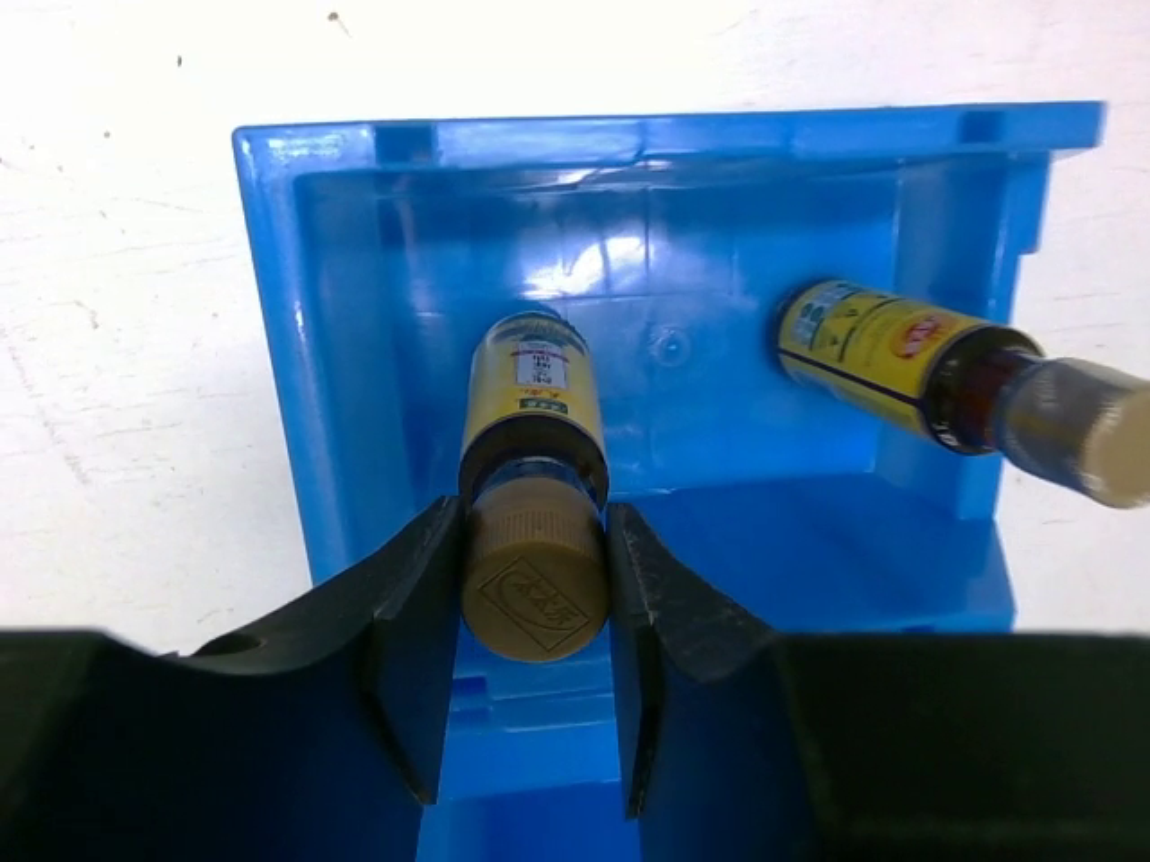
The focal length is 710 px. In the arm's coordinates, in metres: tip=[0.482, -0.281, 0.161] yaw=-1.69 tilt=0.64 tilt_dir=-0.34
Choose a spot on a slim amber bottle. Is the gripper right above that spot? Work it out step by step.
Slim amber bottle: at (530, 404)
Where the gripper would land: (536, 517)
Offset right in the image ≈ 0.003 m
Offset up in the image ≈ 0.018 m
Image right, in the arm's axes = (cos(yaw), sin(yaw)) = (cos(-1.69), sin(-1.69)) = (-0.119, -0.993)
Image up, in the arm's axes = (-sin(yaw), cos(yaw)) = (0.993, -0.119)
Move = offset right × image right + offset up × image up = 0.003 × (-0.119, -0.993) + 0.018 × (0.993, -0.119) = (0.018, -0.005) m
New position = tip + move = (0.482, -0.281) + (0.018, -0.005) = (0.500, -0.286) m
Distance to move = √(0.018² + (-0.005)²) = 0.019 m
Lined up (within 0.02 m)? 0.019 < 0.02, so yes
